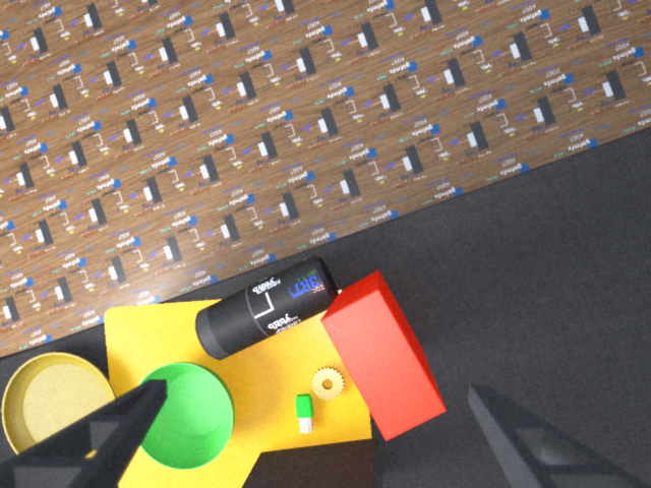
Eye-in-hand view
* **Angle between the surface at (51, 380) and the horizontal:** 0°
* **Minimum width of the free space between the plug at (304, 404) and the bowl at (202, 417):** 5.9 cm
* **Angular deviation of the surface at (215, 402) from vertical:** 90°
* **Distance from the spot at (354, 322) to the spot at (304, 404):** 20.5 cm
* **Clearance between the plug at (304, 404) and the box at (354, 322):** 7.9 cm
